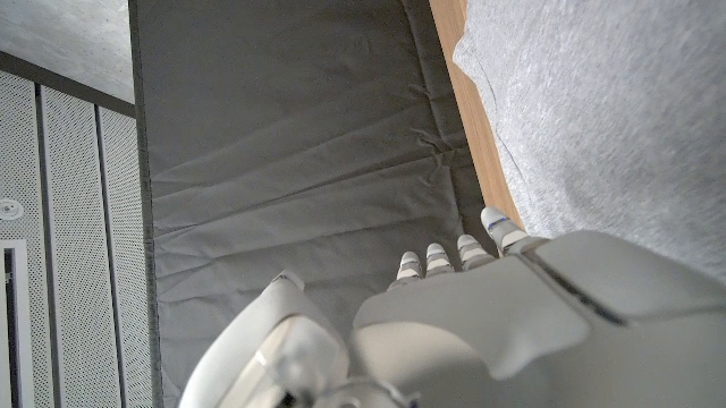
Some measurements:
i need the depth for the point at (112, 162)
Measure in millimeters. About 1313 millimeters.
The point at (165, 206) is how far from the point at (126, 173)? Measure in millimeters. About 1052 millimeters.
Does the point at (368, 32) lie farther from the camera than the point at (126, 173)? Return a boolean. False
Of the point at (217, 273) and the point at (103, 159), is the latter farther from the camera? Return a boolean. True
